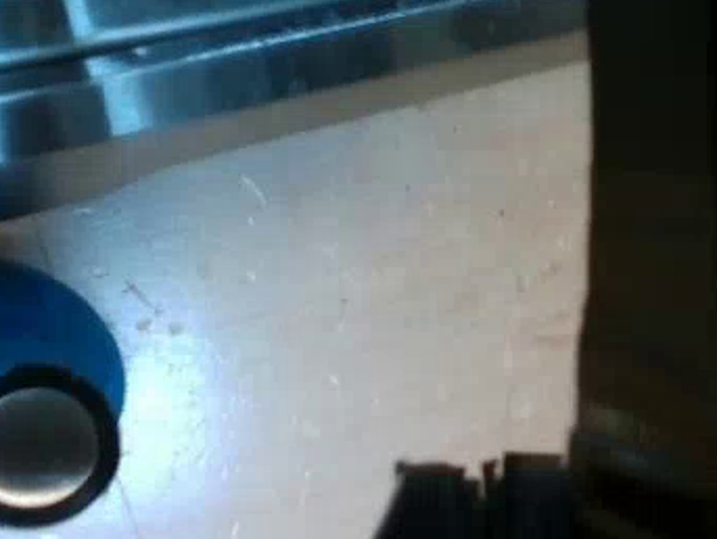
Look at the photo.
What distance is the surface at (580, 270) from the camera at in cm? 31.4cm
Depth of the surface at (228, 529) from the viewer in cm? 27.7cm
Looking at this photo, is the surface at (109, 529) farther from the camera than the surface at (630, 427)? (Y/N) Y
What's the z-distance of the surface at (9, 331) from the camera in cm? 23.9cm
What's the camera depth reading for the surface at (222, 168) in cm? 27.3cm
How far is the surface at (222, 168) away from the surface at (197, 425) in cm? 5.5cm
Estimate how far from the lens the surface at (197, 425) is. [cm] 27.3cm
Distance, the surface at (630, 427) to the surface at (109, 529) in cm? 19.1cm
